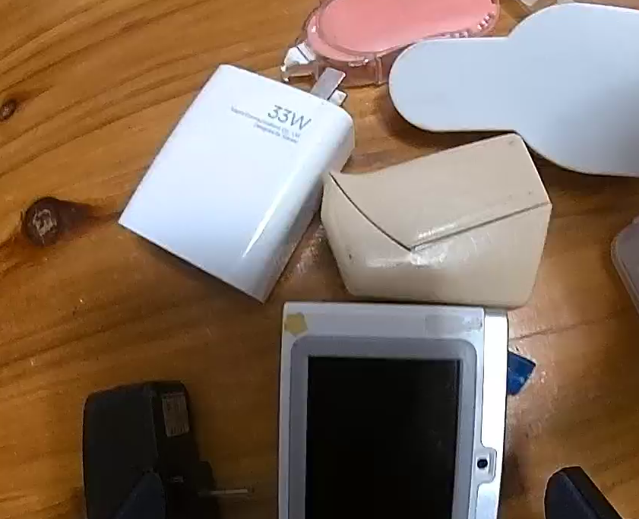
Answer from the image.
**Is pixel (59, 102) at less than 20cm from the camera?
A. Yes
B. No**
A

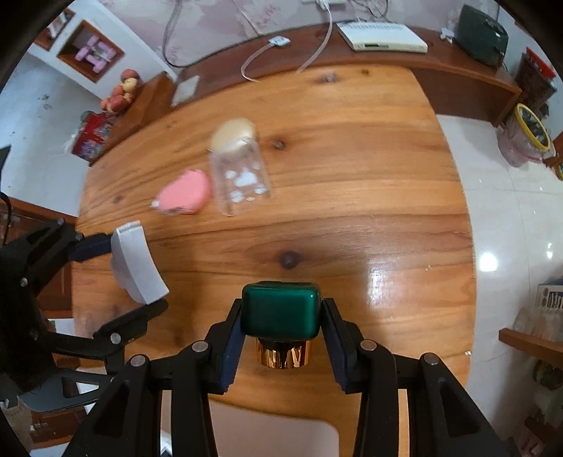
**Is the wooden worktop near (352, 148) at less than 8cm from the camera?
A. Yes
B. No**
B

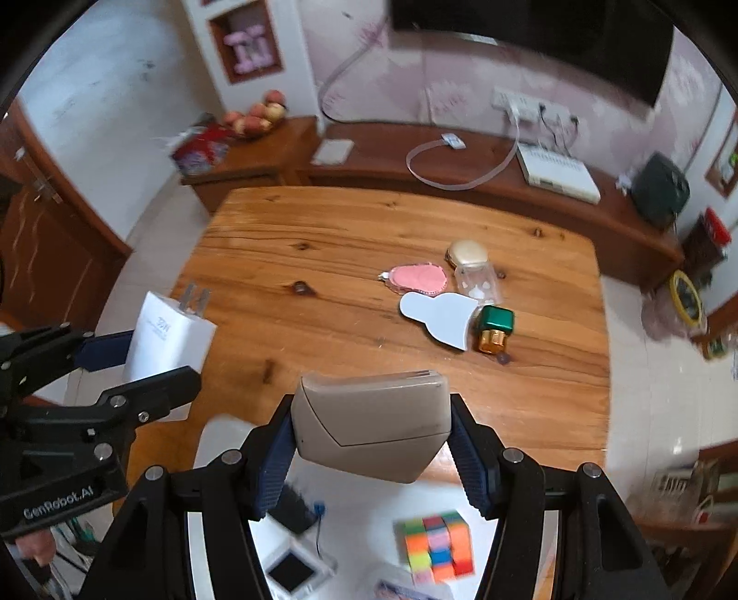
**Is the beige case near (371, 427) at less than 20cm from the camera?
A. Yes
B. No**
A

